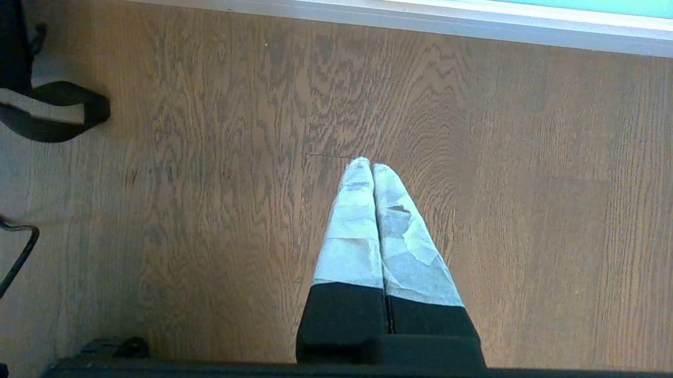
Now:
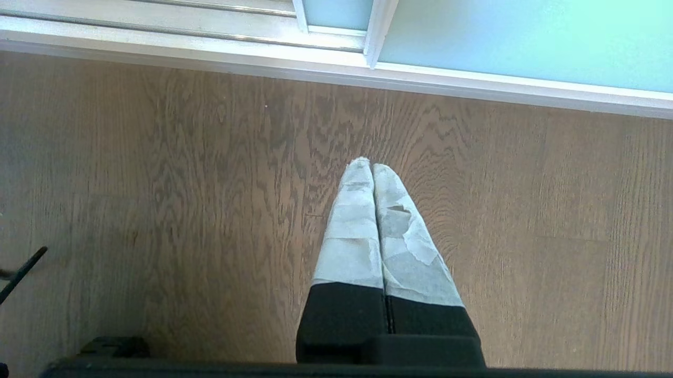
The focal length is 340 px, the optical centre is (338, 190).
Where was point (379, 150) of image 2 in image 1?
[380, 89]
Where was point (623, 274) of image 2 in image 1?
[625, 215]
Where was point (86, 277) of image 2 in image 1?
[85, 218]
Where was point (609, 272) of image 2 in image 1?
[611, 213]
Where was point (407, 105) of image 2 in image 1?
[407, 43]
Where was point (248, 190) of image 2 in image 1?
[248, 129]
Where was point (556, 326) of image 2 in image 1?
[558, 268]
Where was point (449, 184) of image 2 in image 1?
[450, 122]
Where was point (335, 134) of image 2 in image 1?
[335, 72]
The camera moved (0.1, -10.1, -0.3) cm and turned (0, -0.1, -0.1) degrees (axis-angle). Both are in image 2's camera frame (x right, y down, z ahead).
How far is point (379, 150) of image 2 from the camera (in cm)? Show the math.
In image 1: (380, 89)
Lens distortion: small
With the camera's turn undone = (380, 89) rotated by (0, 0.1, 0.1) degrees = (381, 89)
Parallax in y = 89 - 150 = -61 px
Pixels from centre = 89 - 190 = -101 px
Depth = (focal length * move down - pixels from centre * move ahead) / parallax = (340 * (-10.1) - (-101) * (-0.3)) / (-61) = (-3434 - 30.3) / (-61) = -3464.3 / (-61) = 56.8 cm
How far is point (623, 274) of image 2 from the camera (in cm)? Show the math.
In image 1: (625, 215)
Lens distortion: small
With the camera's turn undone = (625, 215) rotated by (0, 0.1, 0.1) degrees = (626, 216)
Parallax in y = 216 - 274 = -58 px
Pixels from centre = 216 - 190 = 26 px
Depth = (focal length * move down - pixels from centre * move ahead) / parallax = (340 * (-10.1) - 26 * (-0.3)) / (-58) = (-3434 - (-7.8)) / (-58) = -3426.2 / (-58) = 59.1 cm
